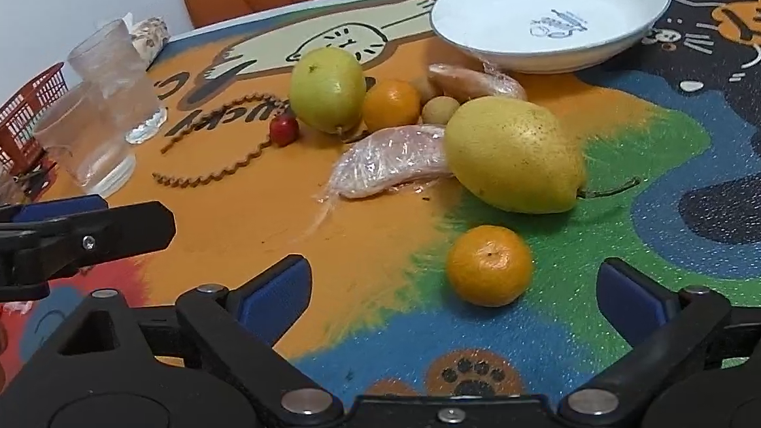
| the small red fruit camera range | 14.6 inches |
| the mandarin camera range | 12.9 inches |
| the empty white plate camera range | 16.5 inches |
| the mandarin real width | 1.6 inches |
